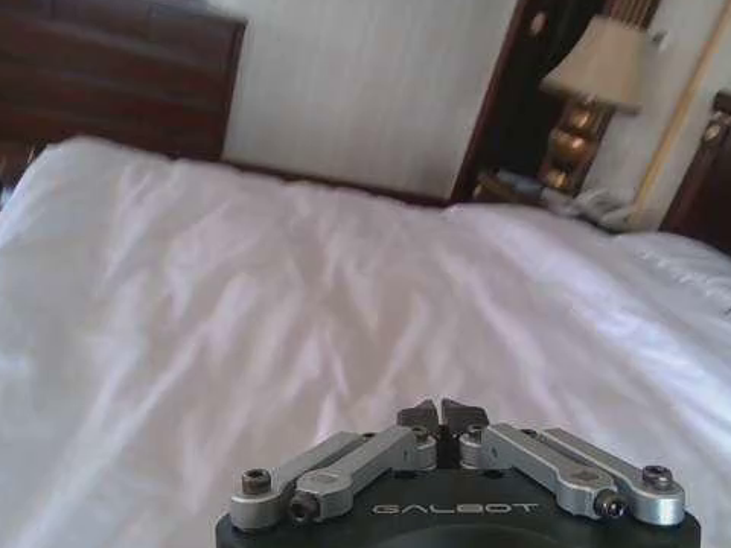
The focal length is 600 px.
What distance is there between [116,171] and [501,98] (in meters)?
2.75

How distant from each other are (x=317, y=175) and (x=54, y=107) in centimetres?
142.5

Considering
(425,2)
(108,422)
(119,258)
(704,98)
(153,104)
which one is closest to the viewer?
(108,422)

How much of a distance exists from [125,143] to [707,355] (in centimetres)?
255.5

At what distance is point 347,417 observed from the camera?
73.5 centimetres

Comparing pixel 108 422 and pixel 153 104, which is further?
pixel 153 104

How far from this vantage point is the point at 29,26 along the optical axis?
2.48 m

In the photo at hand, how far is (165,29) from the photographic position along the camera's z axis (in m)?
2.63

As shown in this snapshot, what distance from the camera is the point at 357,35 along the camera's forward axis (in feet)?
10.86

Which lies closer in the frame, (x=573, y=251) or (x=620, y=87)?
(x=573, y=251)

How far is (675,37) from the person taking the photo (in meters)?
2.37

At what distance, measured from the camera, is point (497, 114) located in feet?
11.69

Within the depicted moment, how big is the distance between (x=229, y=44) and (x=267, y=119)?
0.67m

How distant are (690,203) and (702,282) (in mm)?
612

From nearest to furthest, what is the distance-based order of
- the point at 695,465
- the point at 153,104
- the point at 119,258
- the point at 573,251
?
the point at 695,465
the point at 119,258
the point at 573,251
the point at 153,104

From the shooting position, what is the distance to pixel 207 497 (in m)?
0.57

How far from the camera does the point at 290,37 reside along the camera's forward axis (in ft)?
10.54

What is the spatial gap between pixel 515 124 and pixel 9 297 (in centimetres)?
326.2

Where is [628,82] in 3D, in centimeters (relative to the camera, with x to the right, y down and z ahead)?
(106.0, -77.2, 236.2)

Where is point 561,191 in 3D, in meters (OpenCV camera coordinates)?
(0.856, -0.363, 2.585)

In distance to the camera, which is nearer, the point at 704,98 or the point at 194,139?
the point at 704,98

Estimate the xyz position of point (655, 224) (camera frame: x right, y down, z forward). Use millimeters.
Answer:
(1171, -200, 2353)

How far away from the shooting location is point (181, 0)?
2624 mm
